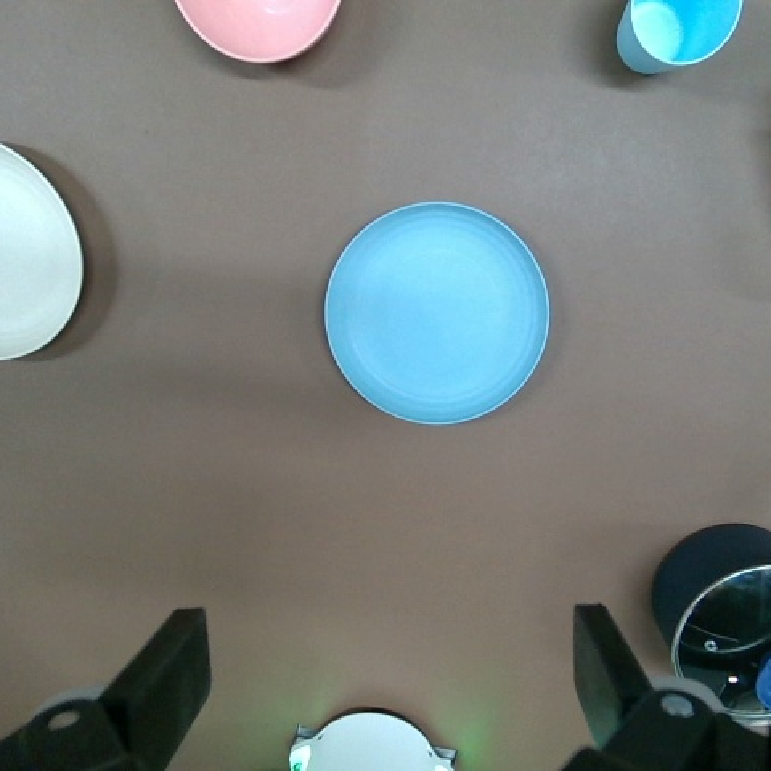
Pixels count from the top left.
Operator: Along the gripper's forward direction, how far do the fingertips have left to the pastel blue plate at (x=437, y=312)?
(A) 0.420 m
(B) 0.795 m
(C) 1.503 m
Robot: (A) 0.420 m
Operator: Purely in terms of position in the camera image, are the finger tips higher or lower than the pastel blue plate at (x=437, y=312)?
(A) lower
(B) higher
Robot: (A) lower
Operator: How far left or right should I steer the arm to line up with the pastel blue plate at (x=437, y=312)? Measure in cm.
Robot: 1.8 cm right
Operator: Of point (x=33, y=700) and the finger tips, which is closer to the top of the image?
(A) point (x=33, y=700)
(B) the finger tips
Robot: (B) the finger tips
